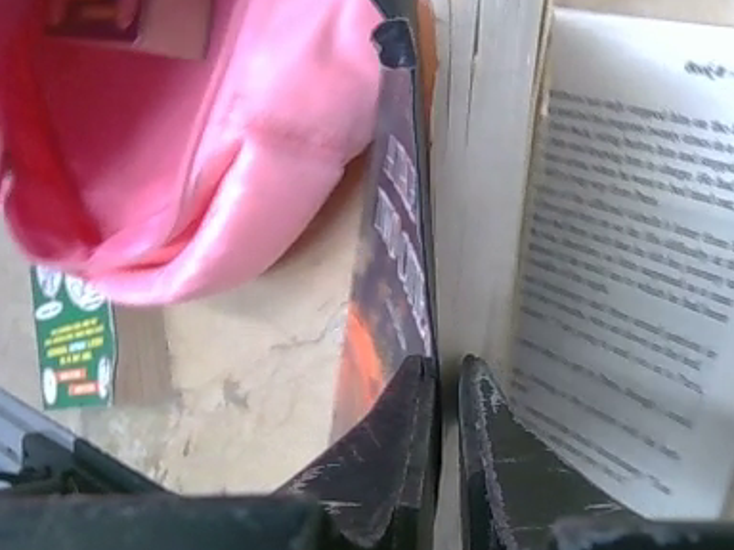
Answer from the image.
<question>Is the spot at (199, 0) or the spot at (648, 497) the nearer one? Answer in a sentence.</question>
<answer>Out of the spot at (199, 0) and the spot at (648, 497), closest to the camera is the spot at (648, 497).</answer>
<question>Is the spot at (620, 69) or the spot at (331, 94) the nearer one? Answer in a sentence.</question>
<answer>Out of the spot at (620, 69) and the spot at (331, 94), closest to the camera is the spot at (620, 69).</answer>
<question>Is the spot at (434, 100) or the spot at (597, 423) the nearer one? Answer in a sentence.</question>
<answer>Out of the spot at (434, 100) and the spot at (597, 423), closest to the camera is the spot at (434, 100).</answer>
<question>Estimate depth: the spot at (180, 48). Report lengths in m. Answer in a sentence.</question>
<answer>The spot at (180, 48) appears at a camera distance of 0.311 meters.</answer>
